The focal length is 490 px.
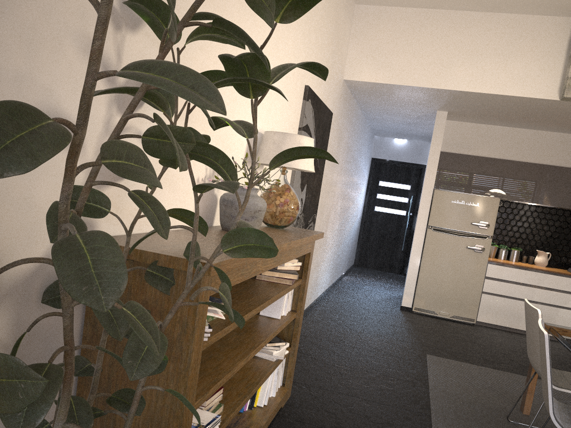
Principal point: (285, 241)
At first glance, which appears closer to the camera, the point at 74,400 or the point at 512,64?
the point at 74,400

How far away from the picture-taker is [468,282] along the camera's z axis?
21.3 feet

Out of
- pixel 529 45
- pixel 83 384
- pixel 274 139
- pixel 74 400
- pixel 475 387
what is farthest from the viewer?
pixel 529 45

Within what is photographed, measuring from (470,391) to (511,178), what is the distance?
3619 millimetres

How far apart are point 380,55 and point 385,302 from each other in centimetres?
341

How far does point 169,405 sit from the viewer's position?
1619 millimetres

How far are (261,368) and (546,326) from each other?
7.14 feet

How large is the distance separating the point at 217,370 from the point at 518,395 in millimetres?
3113

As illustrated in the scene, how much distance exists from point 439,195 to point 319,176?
224 cm

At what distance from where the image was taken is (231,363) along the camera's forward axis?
223 centimetres

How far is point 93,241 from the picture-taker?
0.66m

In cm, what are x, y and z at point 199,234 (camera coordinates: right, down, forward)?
(-38, -3, 219)

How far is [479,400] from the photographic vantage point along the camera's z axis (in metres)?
3.90

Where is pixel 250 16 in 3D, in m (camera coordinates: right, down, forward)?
(-0.19, -1.21, 2.66)

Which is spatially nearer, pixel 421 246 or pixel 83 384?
pixel 83 384

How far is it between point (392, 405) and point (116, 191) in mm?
2648

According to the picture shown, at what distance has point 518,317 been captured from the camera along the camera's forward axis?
647 centimetres

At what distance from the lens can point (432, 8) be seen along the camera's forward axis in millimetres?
5272

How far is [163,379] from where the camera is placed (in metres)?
1.62

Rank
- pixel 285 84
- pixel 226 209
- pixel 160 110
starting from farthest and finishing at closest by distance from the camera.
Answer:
pixel 285 84, pixel 226 209, pixel 160 110

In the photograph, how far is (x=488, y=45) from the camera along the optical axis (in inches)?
204

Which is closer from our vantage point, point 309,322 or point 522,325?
point 309,322

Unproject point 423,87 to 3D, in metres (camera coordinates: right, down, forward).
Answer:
(1.50, -1.68, 5.38)
